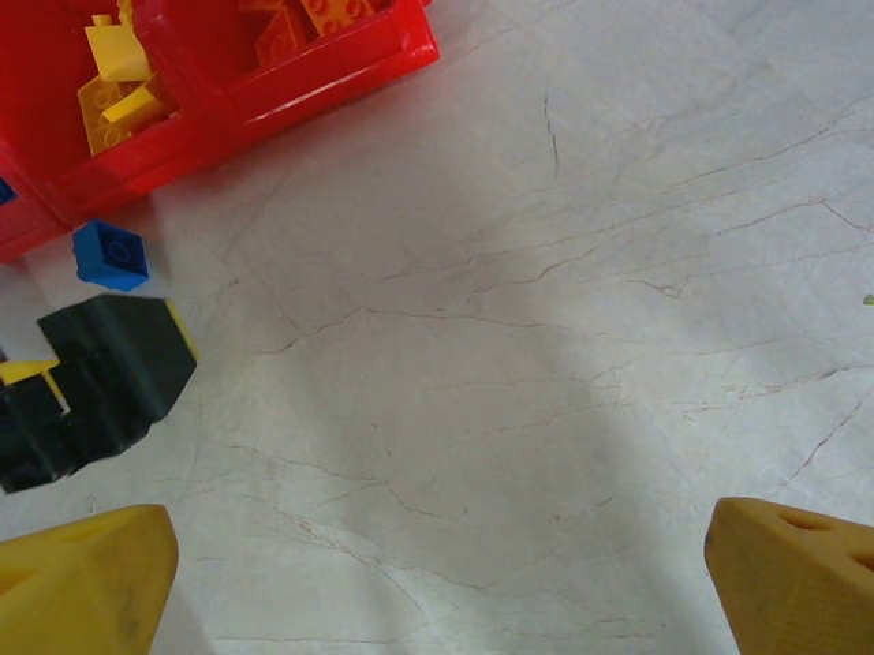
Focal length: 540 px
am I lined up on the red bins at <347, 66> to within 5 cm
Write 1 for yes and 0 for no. 0
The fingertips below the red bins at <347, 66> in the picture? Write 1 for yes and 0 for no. 1.
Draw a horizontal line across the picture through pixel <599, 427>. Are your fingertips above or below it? In the picture, the fingertips are below pixel <599, 427>.
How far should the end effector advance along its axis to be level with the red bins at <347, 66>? That'd be 8.5 in.
